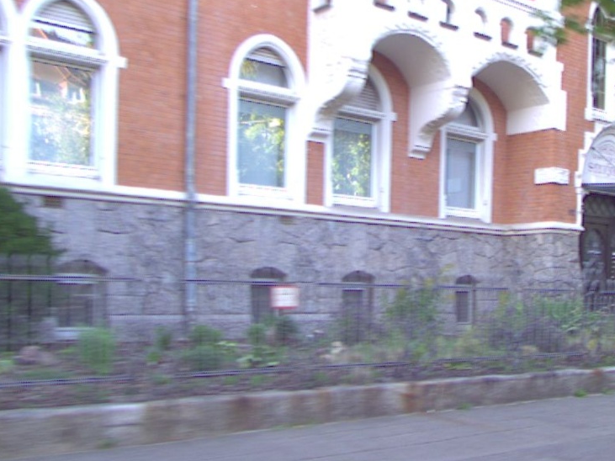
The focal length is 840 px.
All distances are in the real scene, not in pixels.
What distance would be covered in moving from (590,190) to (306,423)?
1316 cm

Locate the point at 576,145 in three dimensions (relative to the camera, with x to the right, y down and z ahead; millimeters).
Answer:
(5707, -1722, 17487)

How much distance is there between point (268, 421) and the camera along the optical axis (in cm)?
716

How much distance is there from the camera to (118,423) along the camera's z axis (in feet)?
20.9

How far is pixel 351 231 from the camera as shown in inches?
609

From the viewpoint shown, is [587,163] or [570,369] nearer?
[570,369]

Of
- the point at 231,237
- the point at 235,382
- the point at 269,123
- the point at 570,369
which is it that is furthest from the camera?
the point at 269,123

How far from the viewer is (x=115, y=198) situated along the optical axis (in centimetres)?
1281

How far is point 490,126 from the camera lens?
17.8 meters

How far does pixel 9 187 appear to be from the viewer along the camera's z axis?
10.0m

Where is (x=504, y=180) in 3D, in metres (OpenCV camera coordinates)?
(4.28, -1.03, 17.97)

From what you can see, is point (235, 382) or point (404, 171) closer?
point (235, 382)

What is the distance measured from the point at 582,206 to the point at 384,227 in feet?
15.4

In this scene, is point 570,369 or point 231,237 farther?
point 231,237

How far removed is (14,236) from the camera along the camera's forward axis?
9.45 metres

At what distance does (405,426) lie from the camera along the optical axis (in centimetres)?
735

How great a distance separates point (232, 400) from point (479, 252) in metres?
11.3

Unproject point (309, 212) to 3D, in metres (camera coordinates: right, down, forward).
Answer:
(0.06, -0.30, 14.88)

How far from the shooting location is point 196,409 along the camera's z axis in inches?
266

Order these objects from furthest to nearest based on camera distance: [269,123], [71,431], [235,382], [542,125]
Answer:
[542,125] > [269,123] > [235,382] > [71,431]

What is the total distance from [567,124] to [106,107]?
952 cm

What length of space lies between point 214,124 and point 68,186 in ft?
8.79

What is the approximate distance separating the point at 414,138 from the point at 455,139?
172cm
